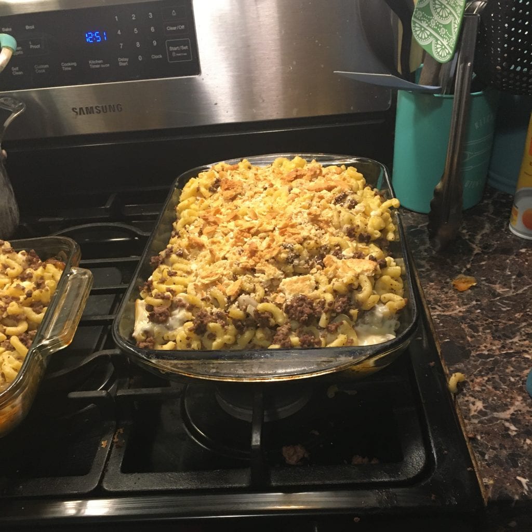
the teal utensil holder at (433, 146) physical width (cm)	11.2
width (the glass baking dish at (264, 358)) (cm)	23.9
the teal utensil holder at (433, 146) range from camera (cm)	76.6
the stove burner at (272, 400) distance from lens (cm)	64.9
